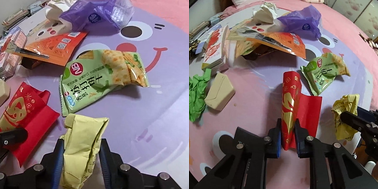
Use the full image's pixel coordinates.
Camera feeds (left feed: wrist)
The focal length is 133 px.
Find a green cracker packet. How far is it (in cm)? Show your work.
Location: (103, 74)
Edge pixels: (88, 50), (104, 95)
Span in pixels = √((104 - 88)² + (95 - 50)²) = 48 px
Physical span ≈ 6.2 cm
Depth = focal length × physical span / span in pixels = 133 × 6.2 / 48 = 17.2 cm
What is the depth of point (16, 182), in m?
0.064
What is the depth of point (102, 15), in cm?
18.9
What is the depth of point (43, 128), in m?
0.164
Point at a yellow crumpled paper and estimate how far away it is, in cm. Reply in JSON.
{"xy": [83, 143], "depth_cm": 10.5}
